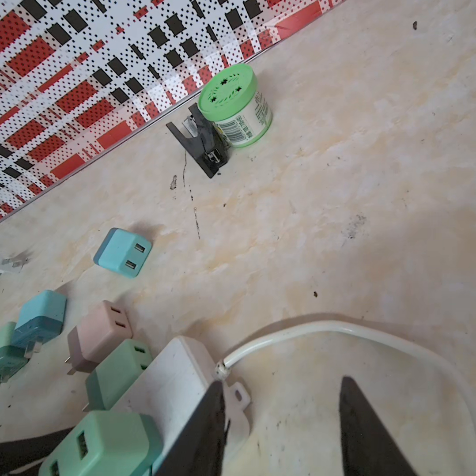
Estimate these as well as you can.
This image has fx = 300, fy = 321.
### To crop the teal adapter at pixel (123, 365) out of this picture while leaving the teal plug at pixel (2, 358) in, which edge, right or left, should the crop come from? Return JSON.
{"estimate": "right"}

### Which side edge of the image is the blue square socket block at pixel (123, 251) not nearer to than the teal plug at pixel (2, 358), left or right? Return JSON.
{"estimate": "left"}

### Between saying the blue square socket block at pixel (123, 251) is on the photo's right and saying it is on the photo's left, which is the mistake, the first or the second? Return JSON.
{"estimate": "the first"}

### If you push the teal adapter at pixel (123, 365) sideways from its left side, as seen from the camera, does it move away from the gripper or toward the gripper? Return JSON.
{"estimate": "toward the gripper"}

